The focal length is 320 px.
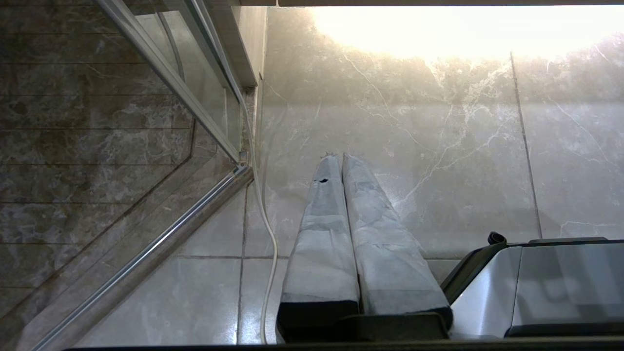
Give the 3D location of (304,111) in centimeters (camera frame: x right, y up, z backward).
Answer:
(-1.3, 12.9, -61.3)

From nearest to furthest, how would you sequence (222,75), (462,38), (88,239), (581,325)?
(581,325), (222,75), (88,239), (462,38)

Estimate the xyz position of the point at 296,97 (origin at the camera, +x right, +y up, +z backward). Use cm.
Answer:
(-2.9, 15.9, -62.1)

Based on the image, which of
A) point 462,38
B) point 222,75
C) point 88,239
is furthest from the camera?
point 462,38

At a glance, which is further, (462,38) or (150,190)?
(462,38)

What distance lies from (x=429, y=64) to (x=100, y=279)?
710mm

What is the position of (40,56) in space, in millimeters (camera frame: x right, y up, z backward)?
(-539, 244, -637)

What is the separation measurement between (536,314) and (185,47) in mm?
476

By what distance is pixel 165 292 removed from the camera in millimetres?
540

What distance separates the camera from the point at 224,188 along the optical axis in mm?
551

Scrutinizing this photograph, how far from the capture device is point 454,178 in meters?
0.573

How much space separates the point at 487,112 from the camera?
1.963 ft

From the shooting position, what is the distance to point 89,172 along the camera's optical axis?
57.4 centimetres

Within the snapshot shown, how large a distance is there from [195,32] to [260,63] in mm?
232

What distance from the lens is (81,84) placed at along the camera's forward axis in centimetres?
61.9

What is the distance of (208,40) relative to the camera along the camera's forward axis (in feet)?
1.377

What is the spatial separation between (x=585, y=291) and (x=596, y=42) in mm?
544

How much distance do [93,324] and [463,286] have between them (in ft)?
1.873

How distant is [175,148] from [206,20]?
25.8 centimetres

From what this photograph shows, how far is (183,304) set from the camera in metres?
0.536

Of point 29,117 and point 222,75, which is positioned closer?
point 222,75

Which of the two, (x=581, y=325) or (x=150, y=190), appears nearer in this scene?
(x=581, y=325)

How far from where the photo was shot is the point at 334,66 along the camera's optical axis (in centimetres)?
63.3
